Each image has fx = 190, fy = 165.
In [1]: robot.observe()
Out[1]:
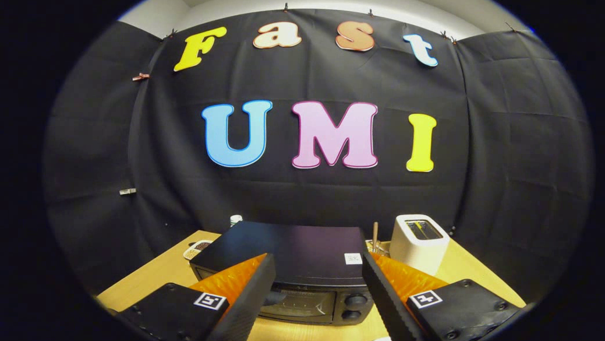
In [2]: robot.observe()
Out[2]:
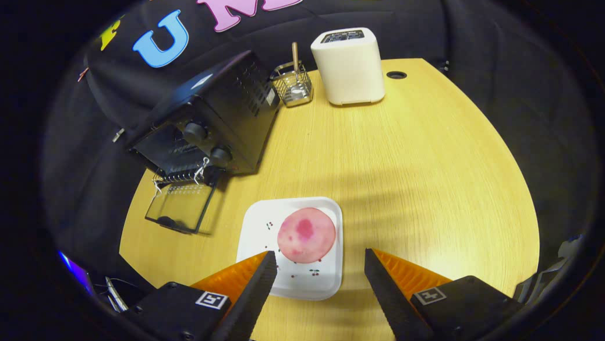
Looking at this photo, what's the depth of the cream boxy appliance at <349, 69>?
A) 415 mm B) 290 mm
B) 290 mm
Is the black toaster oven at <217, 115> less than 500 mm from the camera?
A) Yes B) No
A) Yes
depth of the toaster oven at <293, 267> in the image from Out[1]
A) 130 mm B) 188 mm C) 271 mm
C) 271 mm
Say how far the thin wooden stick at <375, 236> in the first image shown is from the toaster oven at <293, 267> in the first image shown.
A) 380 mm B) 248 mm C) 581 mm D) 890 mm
A) 380 mm
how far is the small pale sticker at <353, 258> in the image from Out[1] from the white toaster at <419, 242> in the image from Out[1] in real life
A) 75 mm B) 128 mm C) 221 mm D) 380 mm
C) 221 mm
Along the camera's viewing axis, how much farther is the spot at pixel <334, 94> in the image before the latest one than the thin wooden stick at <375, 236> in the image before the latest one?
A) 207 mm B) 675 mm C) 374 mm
A) 207 mm
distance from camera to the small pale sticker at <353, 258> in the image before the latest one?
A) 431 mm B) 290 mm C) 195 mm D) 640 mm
B) 290 mm
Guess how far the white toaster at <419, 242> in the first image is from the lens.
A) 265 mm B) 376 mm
B) 376 mm
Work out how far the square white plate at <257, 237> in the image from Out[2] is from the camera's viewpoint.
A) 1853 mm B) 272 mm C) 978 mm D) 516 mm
B) 272 mm
